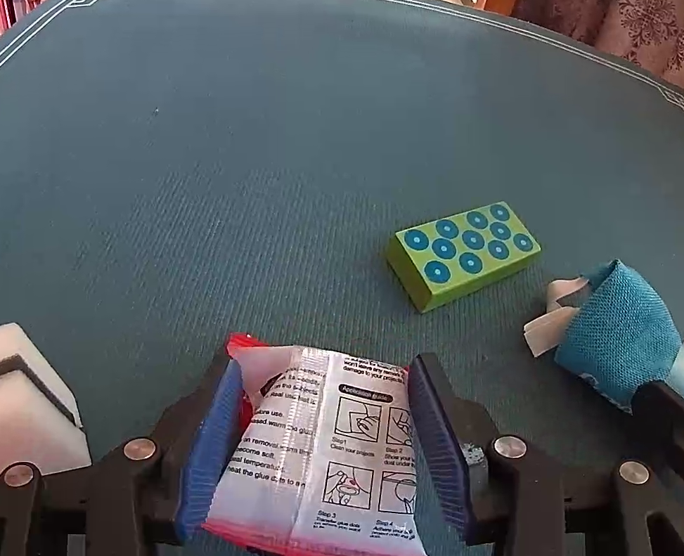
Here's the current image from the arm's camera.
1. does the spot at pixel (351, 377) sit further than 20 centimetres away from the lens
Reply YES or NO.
NO
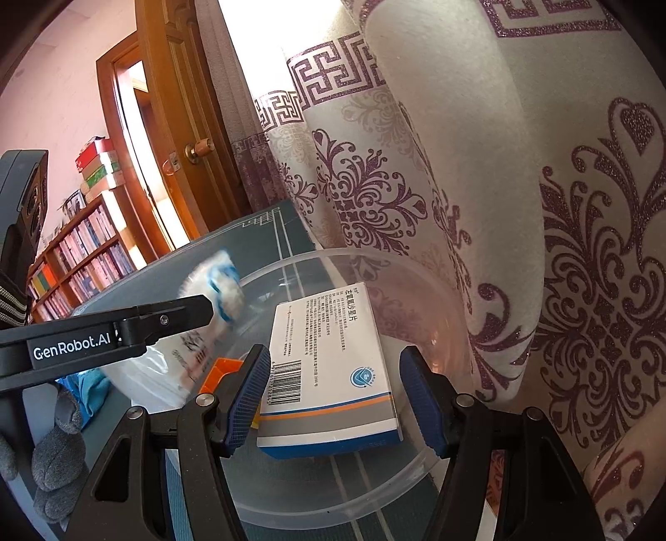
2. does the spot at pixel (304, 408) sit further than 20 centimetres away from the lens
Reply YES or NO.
NO
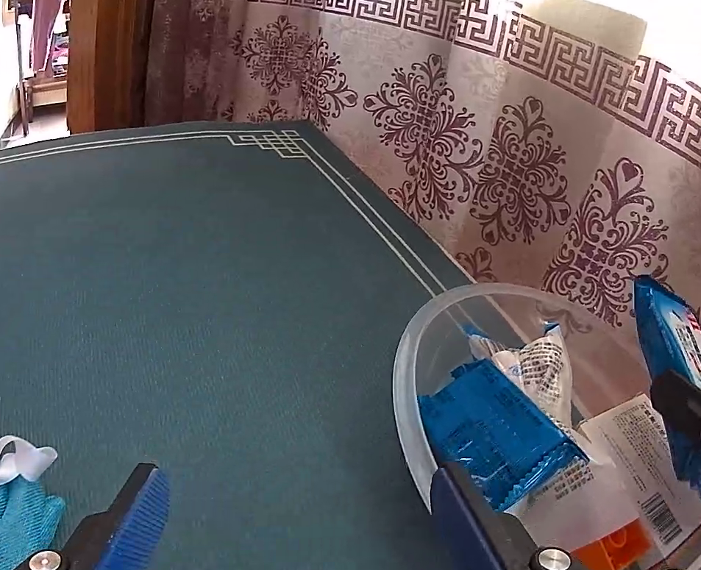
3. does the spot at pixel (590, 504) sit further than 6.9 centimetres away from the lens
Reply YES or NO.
YES
